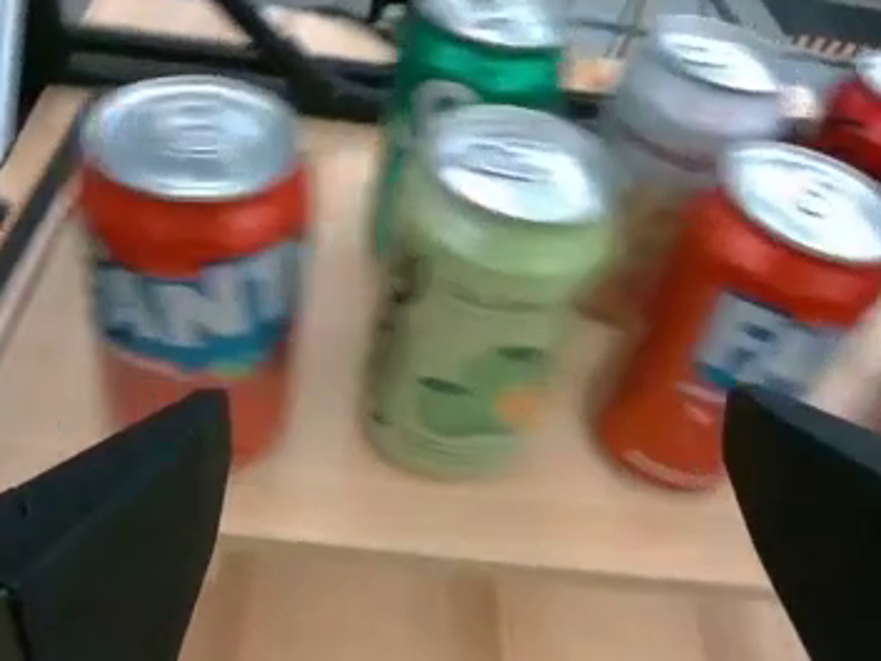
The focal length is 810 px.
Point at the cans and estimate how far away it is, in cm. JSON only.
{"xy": [490, 285], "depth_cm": 22.3}
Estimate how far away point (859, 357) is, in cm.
37.1
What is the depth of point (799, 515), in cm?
8.9
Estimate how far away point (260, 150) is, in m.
0.215
